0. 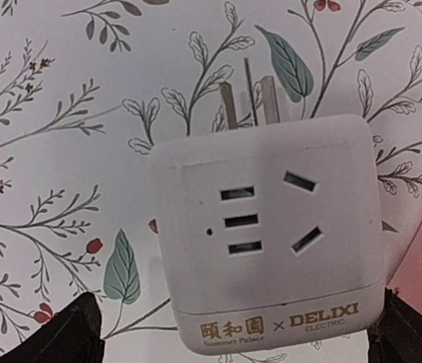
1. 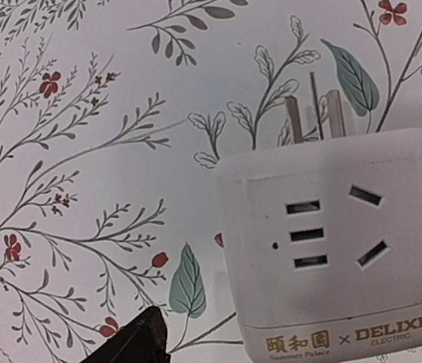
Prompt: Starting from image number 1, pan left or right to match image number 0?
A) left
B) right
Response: B

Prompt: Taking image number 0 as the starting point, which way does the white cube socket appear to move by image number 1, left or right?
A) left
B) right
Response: B

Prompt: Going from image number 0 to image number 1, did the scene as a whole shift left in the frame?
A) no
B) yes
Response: A

